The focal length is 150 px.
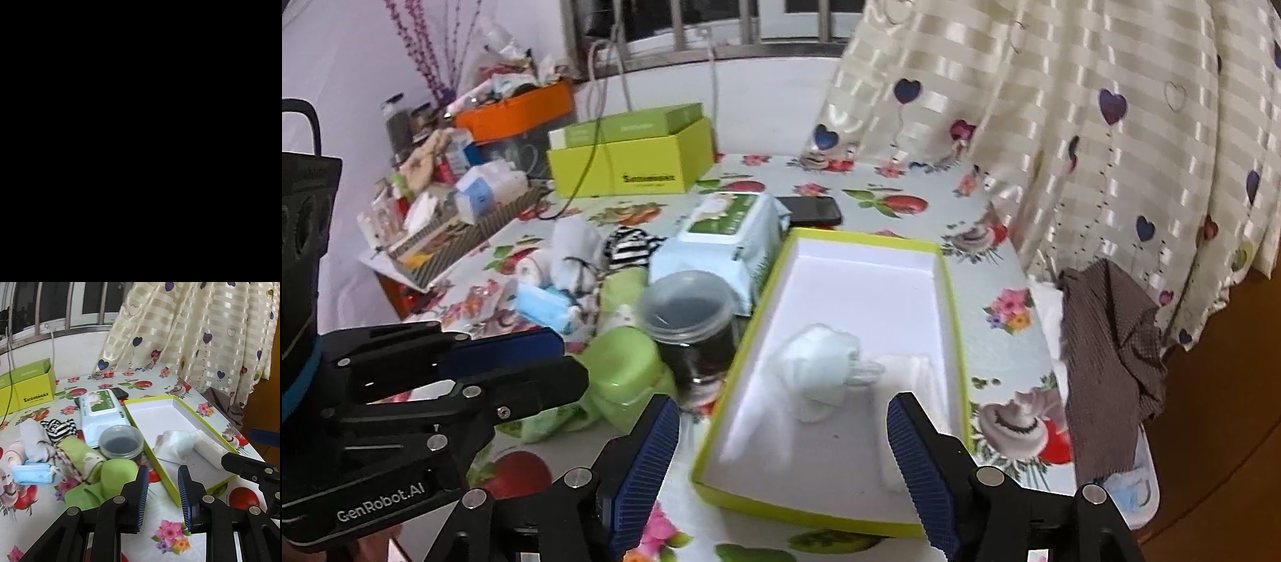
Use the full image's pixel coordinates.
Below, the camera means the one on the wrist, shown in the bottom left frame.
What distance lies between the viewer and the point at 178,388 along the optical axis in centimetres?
51.5

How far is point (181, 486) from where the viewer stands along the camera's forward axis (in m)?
0.095

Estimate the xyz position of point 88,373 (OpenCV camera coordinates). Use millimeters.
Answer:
(-232, -214, 628)

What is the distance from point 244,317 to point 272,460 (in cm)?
89.9

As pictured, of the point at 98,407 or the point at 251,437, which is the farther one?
the point at 98,407

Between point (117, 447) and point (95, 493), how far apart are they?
7.4 centimetres

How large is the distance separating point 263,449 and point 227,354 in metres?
0.681

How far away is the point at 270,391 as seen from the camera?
70.0 centimetres

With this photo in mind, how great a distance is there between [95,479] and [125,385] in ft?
1.372

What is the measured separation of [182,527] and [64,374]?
672 mm

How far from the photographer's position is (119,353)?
1.931 ft

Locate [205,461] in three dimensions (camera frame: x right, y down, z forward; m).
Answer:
(0.127, 0.076, 0.272)

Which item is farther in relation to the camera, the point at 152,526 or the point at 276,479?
the point at 152,526

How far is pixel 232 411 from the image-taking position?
622 millimetres

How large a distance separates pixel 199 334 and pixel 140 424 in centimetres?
50.8

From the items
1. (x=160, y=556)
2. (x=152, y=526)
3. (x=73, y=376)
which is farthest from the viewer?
(x=73, y=376)

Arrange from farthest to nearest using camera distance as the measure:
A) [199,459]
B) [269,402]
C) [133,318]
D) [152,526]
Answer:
[269,402] → [133,318] → [199,459] → [152,526]

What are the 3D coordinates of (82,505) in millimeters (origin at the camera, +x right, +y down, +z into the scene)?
(-89, 119, 193)

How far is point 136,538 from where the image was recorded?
0.164 metres

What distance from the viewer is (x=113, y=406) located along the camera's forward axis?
1.002 feet

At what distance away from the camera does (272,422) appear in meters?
0.718

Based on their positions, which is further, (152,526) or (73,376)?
(73,376)

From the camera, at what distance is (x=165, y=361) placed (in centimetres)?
68.5
